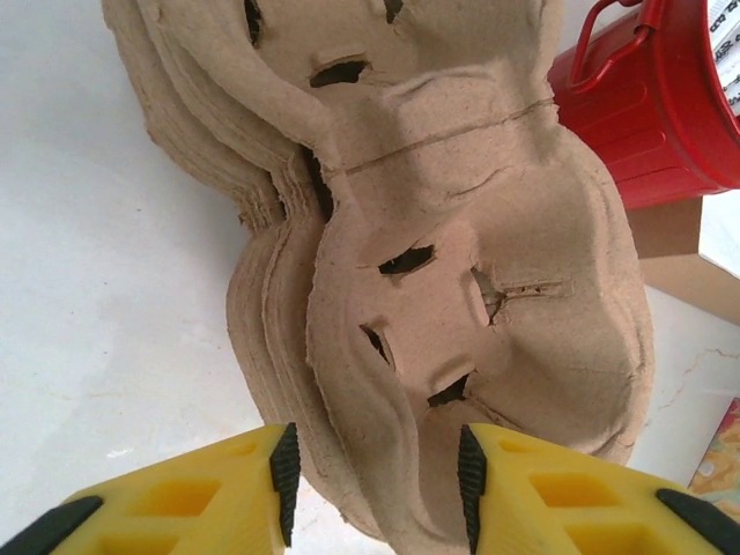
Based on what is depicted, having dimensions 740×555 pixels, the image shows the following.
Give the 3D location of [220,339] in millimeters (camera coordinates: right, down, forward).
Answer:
(-62, 26, 187)

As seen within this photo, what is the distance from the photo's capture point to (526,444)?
7.9 cm

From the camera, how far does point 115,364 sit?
17.1cm

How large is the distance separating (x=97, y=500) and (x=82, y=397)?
4.88 inches

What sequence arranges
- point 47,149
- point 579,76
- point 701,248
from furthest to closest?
point 701,248 > point 579,76 > point 47,149

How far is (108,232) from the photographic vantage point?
0.566ft

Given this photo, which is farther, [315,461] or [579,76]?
[579,76]

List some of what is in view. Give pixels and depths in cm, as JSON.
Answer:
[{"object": "red cup", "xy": [659, 104], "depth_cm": 16.9}, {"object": "carriers", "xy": [463, 290], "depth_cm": 15.7}]

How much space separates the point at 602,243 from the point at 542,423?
0.057 meters

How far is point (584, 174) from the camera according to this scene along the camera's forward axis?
12.5 cm

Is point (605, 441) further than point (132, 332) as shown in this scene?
No

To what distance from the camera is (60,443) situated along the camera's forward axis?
0.531 ft

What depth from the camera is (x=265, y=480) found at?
70 millimetres

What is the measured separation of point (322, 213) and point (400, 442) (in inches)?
2.18

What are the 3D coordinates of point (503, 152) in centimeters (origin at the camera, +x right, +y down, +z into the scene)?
(3.5, -3.3, 11.8)

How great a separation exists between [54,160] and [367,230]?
0.452 ft

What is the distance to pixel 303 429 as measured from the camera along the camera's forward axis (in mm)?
112

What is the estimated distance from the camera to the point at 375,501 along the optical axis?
0.100 meters
